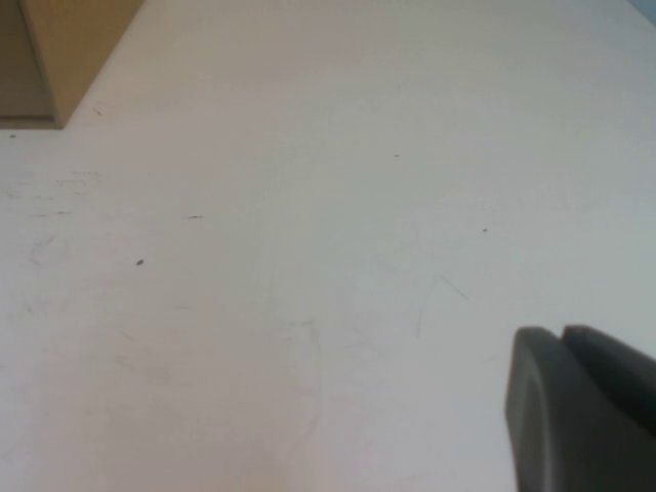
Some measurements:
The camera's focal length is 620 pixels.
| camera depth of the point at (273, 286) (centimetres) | 32.2 |
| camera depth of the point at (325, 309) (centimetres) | 31.0 |
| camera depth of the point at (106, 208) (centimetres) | 37.4 |
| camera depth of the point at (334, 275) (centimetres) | 32.9 |
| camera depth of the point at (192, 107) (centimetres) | 47.2 |
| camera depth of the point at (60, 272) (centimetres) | 33.1 |
